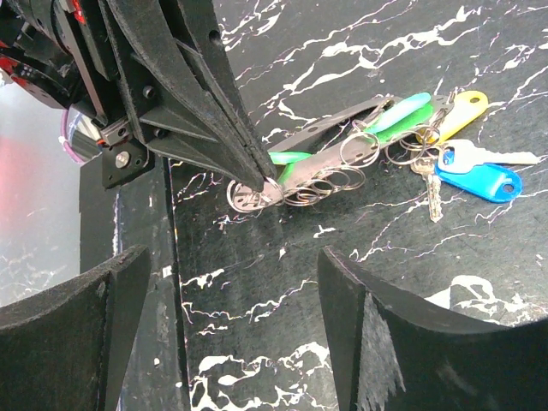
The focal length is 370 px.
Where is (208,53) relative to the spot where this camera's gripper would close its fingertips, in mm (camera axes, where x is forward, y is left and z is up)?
(34, 15, 94)

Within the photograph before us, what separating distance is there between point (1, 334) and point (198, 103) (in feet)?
0.469

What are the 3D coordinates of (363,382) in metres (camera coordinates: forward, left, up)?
(0.093, -0.022, -0.044)

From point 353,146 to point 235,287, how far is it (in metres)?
0.137

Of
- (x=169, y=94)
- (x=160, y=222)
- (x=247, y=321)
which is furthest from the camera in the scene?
(x=160, y=222)

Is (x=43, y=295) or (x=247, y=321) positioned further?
(x=247, y=321)

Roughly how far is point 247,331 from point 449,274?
5.54 inches

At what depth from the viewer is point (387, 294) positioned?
0.092m

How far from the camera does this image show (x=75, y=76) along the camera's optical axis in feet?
1.083

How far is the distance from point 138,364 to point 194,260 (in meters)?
0.101

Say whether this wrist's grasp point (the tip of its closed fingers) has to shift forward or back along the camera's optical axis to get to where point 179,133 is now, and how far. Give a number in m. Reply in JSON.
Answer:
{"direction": "forward", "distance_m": 0.055}

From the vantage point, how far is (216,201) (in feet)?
1.059

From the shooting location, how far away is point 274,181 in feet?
0.687

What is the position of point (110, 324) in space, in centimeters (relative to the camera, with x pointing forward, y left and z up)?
(10.0, 4.6, -3.3)

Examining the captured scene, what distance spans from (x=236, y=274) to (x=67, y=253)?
22.5 cm

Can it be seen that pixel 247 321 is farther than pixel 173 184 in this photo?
No

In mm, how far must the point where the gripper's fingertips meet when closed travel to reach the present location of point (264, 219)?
147

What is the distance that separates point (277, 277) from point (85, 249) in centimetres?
23.1

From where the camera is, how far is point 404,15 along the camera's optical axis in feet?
0.984

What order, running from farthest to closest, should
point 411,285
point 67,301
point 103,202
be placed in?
point 103,202 → point 411,285 → point 67,301

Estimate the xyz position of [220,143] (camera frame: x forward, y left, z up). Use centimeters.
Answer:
(19.9, 2.9, 3.3)

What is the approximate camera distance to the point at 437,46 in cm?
27.8

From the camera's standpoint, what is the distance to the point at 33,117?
541 mm

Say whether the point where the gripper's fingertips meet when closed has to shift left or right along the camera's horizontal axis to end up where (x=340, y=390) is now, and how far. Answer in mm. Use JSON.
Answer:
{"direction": "right", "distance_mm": 38}

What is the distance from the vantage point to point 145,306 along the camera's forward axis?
0.323 metres

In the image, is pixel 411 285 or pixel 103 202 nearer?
pixel 411 285

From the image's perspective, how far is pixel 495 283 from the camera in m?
0.213
